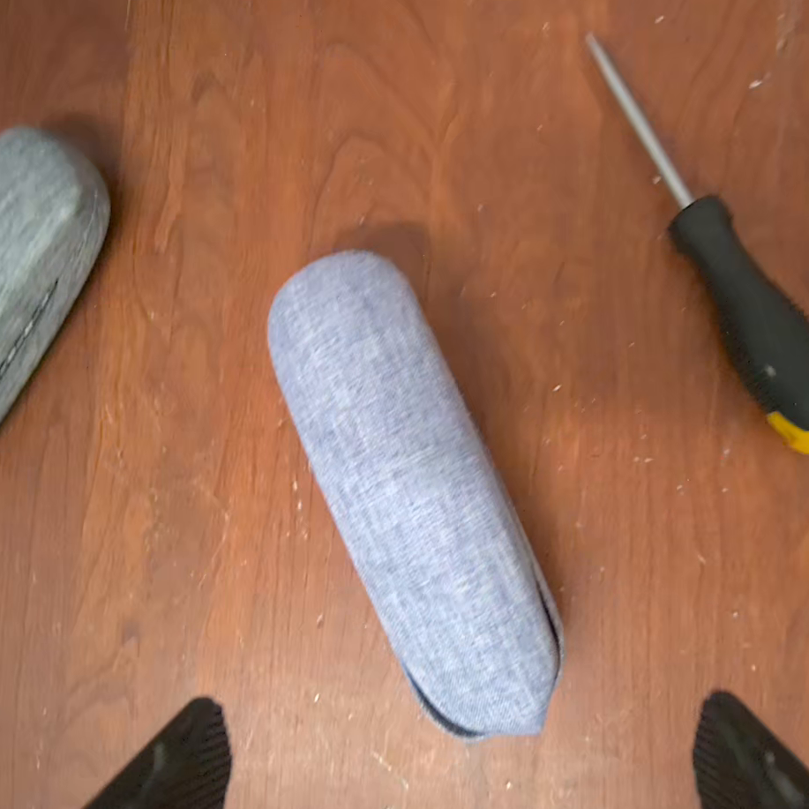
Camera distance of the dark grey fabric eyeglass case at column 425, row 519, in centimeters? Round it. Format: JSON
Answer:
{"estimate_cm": 19}
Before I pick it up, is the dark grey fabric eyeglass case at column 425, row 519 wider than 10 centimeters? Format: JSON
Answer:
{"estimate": false}
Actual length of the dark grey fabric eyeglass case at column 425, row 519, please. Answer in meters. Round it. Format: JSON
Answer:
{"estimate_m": 0.16}
